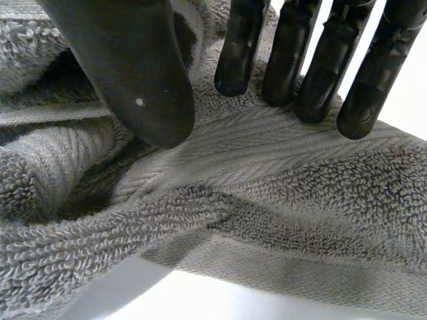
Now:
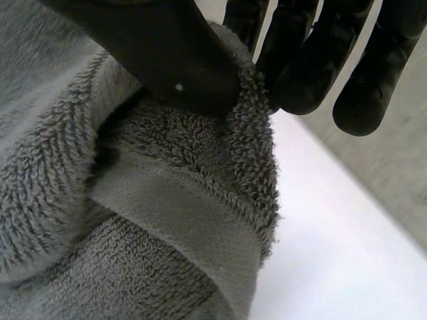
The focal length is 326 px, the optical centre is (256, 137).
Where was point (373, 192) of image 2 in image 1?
out of view
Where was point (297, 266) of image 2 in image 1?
out of view
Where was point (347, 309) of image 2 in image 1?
out of view
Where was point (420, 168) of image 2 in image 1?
out of view
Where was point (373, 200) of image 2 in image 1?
out of view
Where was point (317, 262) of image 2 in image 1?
out of view
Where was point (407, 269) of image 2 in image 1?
out of view
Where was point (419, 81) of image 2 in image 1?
out of view
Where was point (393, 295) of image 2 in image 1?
out of view
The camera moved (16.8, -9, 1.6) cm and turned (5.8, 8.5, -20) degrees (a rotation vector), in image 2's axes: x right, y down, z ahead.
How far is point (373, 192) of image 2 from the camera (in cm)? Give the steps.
Match in image 1: out of view, so can't triangulate
Estimated depth ≈ 61.3 cm
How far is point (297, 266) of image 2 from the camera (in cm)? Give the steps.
Match in image 1: out of view, so can't triangulate
Estimated depth ≈ 44.5 cm
